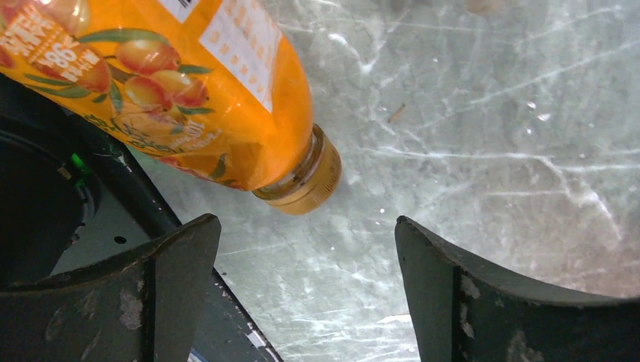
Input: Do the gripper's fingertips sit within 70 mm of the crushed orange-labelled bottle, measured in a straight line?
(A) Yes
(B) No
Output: B
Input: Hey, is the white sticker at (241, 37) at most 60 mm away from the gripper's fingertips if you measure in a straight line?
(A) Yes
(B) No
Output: B
